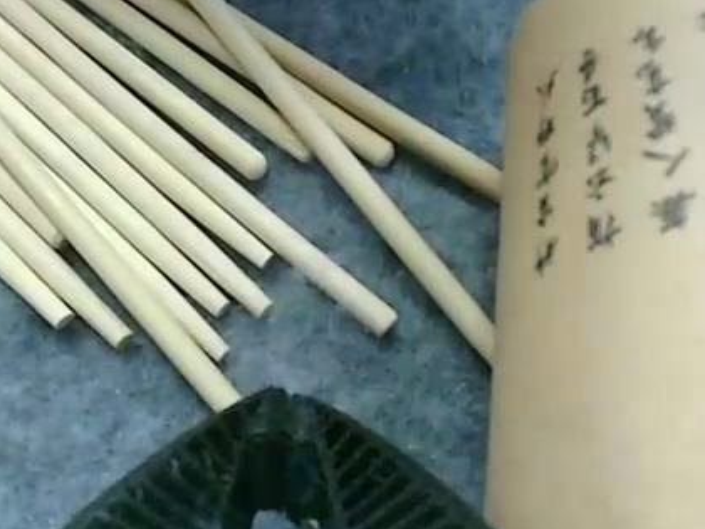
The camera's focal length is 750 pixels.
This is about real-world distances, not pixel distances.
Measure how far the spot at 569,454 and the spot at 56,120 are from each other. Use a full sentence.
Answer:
A string stretched from the spot at 569,454 to the spot at 56,120 would measure 4.8 inches.
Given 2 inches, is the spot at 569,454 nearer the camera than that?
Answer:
No
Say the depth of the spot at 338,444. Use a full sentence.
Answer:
Along the camera's viewing axis, the spot at 338,444 is 4.4 inches out.
